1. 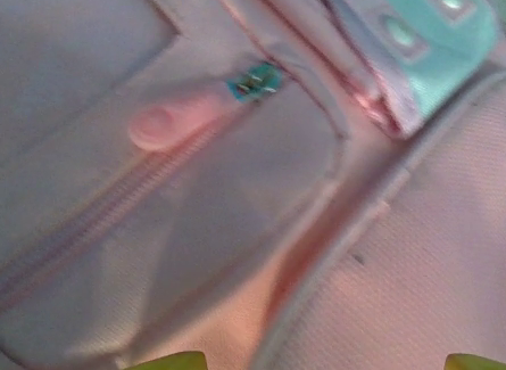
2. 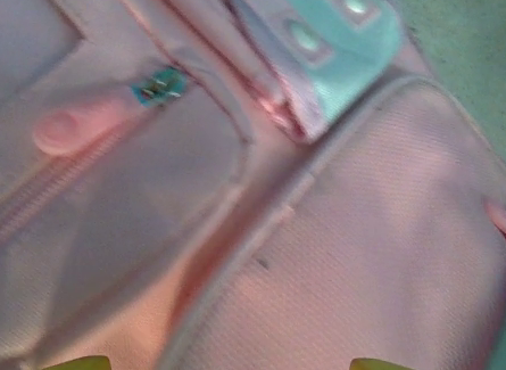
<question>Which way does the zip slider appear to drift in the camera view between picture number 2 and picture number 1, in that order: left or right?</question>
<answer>right</answer>
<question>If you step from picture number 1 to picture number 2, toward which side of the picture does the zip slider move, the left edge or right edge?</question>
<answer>left edge</answer>
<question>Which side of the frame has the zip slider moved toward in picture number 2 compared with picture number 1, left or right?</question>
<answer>left</answer>
